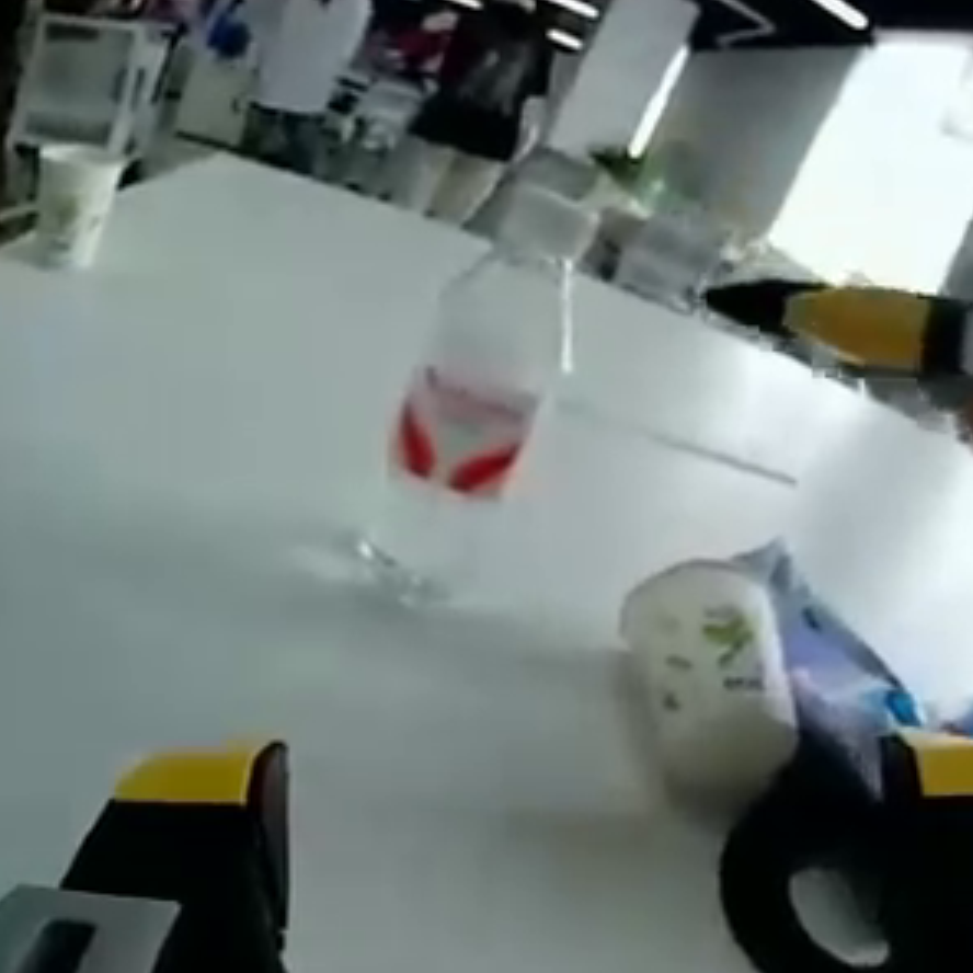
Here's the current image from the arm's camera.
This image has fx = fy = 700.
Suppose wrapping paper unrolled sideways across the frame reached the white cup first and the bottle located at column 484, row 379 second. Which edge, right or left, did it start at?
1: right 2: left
2

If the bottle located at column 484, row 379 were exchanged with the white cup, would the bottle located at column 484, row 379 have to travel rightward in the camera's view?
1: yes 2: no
2

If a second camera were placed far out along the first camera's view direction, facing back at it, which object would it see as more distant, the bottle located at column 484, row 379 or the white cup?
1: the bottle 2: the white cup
1

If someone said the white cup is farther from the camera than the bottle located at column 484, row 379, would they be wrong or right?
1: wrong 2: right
2

